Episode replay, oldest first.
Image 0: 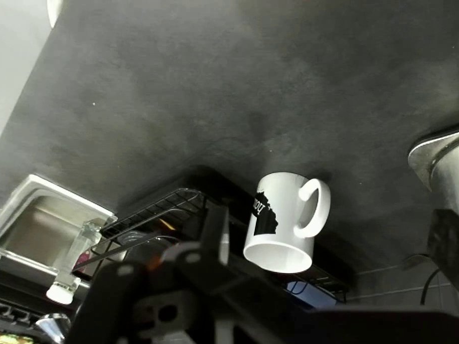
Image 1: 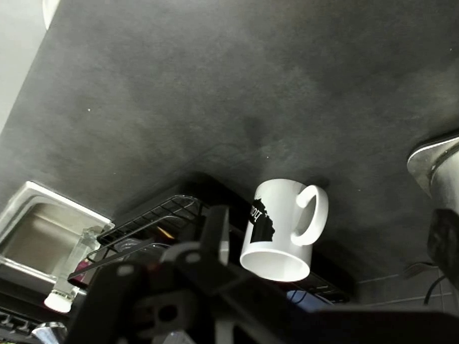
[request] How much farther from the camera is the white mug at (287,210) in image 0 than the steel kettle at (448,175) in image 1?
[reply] 8.6 centimeters
